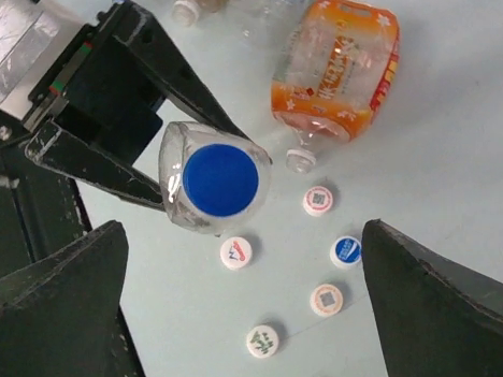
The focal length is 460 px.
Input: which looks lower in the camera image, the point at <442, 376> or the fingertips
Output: the point at <442, 376>
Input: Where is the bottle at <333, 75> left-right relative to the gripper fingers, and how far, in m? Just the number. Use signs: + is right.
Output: 0.095
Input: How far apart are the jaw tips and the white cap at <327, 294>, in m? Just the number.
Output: 0.310
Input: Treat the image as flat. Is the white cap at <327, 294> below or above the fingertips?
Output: below
